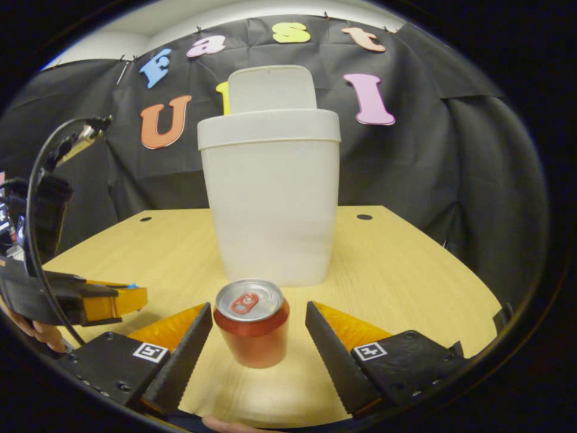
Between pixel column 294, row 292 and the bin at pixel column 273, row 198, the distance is 17.8 cm.
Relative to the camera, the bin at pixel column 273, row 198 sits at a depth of 25.2 cm.
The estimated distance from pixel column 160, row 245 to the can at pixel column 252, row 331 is 46.2 cm.
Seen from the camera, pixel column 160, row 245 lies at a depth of 44.4 cm.
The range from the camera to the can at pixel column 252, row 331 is 12.0 cm.
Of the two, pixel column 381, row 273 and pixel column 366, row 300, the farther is pixel column 381, row 273.
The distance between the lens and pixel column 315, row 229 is 27.1 cm.
